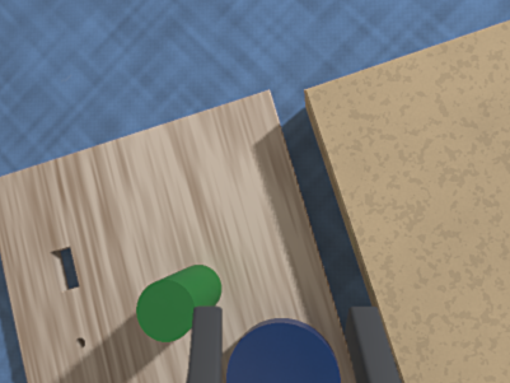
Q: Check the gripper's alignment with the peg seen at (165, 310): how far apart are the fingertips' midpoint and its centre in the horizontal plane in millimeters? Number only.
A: 42
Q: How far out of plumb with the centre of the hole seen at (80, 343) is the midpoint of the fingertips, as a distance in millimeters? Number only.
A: 98
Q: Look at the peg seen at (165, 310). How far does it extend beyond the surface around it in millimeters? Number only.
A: 46
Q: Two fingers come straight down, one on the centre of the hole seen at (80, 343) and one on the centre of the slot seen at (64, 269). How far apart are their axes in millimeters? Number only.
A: 32
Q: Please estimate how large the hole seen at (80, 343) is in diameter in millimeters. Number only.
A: 5
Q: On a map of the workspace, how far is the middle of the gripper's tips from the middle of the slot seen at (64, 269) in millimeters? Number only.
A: 101
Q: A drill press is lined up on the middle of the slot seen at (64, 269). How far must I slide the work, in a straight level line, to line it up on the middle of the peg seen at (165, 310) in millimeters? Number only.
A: 60
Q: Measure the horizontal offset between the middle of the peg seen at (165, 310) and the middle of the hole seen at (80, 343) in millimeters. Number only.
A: 57
